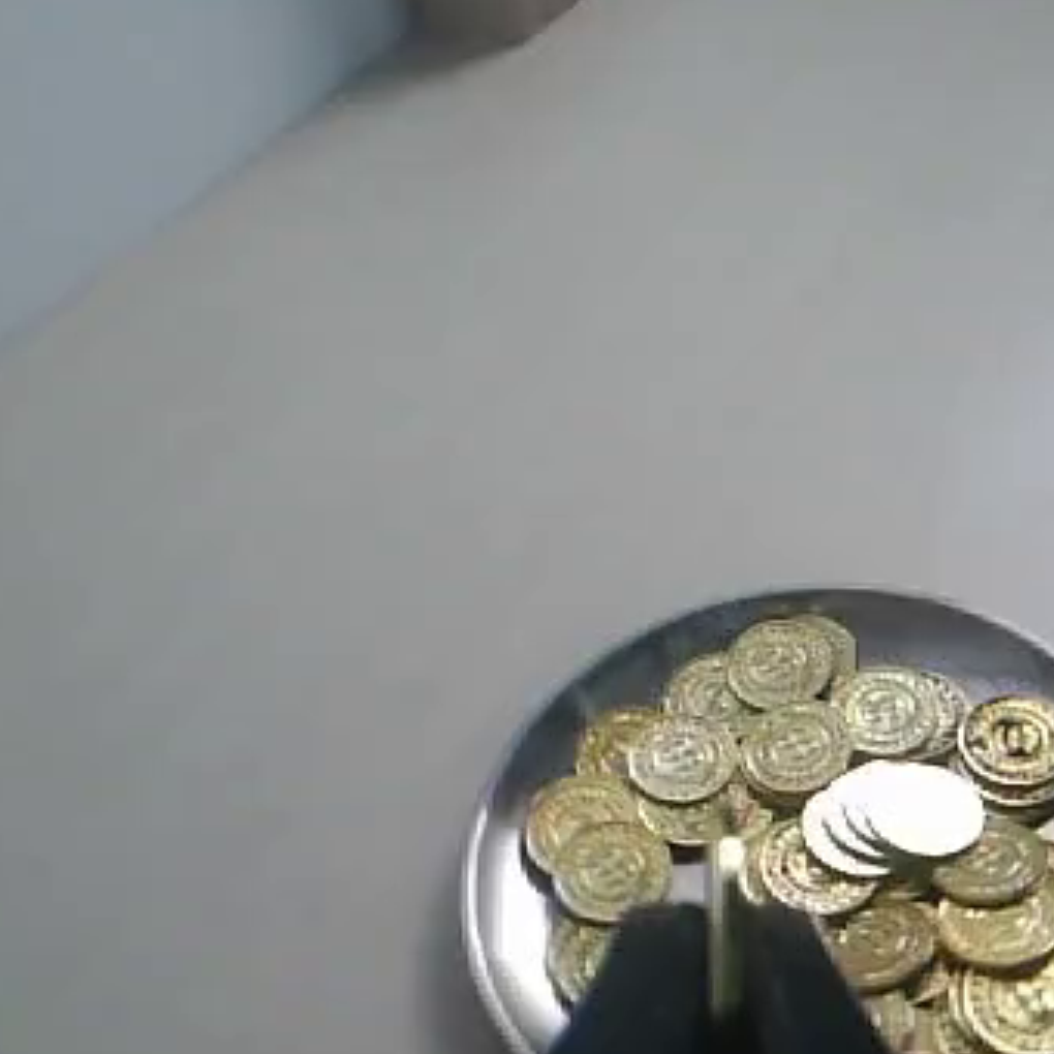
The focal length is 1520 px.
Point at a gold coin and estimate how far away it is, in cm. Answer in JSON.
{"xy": [609, 872], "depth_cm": 44.5}
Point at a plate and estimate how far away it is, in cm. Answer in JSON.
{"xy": [987, 655], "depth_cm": 48.4}
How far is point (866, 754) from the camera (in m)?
0.46
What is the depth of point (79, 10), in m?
0.69
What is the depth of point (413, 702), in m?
0.51
